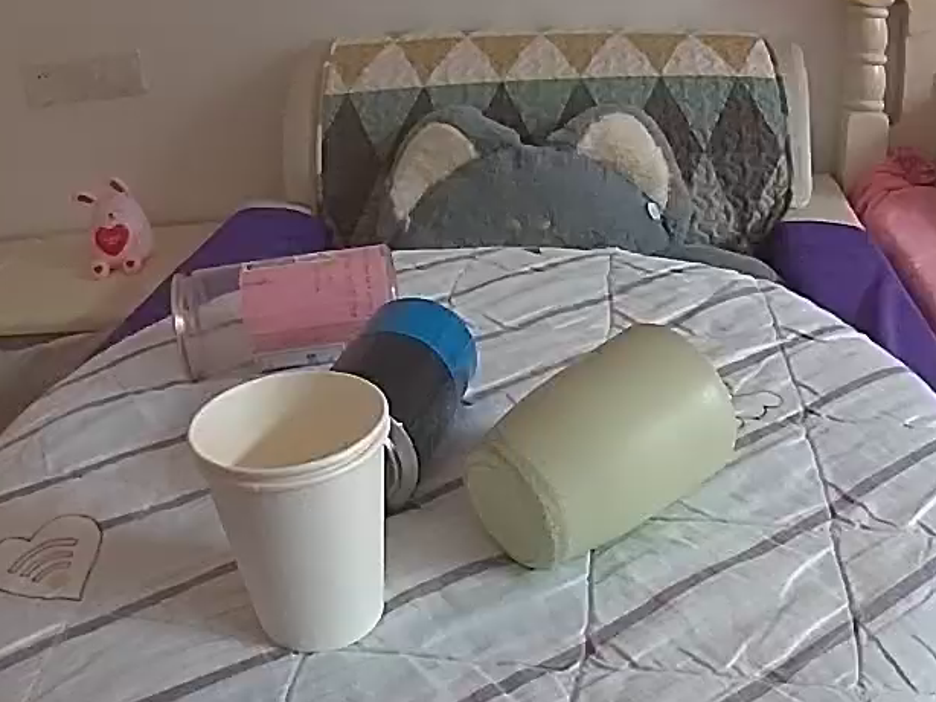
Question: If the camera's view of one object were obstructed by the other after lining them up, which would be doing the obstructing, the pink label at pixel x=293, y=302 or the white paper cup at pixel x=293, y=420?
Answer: the white paper cup

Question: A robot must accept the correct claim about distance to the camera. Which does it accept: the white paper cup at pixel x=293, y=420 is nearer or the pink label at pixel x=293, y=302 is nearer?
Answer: the white paper cup is nearer

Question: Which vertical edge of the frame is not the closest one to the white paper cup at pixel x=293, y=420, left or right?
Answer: right

